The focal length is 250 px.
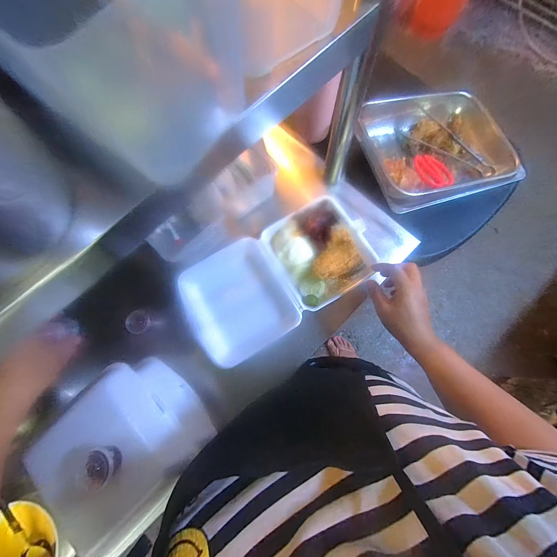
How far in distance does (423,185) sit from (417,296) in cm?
33.7

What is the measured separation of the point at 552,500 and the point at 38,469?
48.1 centimetres

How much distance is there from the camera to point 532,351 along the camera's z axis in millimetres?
1181

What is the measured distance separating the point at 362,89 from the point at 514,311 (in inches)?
55.55

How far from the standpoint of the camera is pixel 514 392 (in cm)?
100.2

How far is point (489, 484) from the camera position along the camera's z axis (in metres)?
0.172

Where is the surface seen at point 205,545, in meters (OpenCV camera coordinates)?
(-0.054, 0.197, 0.188)

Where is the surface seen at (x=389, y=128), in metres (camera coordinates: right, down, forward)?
(0.276, -0.373, 0.633)

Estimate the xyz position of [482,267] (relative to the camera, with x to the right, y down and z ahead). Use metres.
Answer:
(1.009, -0.056, 1.260)

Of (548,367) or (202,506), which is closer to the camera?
(202,506)

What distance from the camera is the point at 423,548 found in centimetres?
15.2

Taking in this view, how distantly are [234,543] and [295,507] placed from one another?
0.050 m

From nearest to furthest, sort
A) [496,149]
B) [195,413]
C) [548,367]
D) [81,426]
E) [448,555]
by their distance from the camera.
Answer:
[448,555]
[81,426]
[195,413]
[496,149]
[548,367]

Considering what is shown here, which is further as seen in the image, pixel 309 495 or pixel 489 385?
pixel 489 385

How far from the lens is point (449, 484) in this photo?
18.0cm

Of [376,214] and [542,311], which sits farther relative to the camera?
[542,311]

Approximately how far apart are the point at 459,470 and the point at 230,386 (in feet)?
1.370

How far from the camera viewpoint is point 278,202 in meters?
0.546

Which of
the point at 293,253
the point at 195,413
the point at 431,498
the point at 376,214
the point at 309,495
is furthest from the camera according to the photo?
the point at 376,214

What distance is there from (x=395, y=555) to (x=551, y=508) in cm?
10.0

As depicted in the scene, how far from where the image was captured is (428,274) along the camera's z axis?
47.72 inches

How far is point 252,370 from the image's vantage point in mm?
548

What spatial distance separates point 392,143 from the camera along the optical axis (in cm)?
62.1
